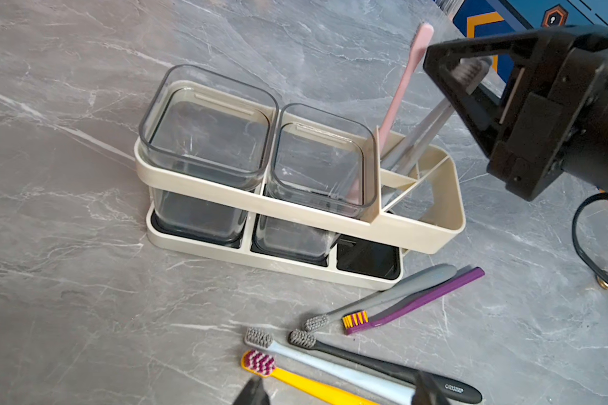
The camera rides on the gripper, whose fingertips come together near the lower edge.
1. How far must you still advance to be level with the grey brush at 435,274? A rough figure will do.
0.22 metres
2. Is the fingertip distance to the pink brush at 418,45 shorter than 0.09 metres? (Y/N)
N
3. Identify whether the grey brush at 435,274 is left or right of the gripper in the image.
right
